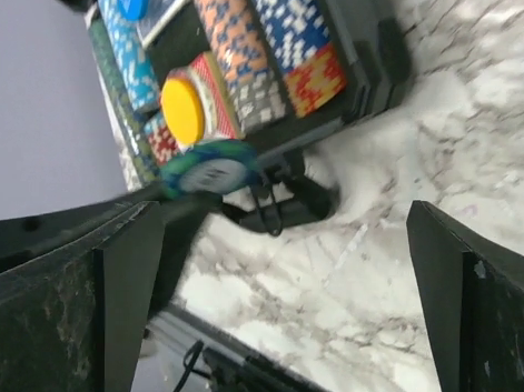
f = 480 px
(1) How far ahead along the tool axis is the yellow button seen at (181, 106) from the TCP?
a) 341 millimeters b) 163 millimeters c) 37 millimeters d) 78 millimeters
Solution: b)
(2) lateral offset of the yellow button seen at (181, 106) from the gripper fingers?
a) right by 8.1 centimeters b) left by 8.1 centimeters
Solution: b)
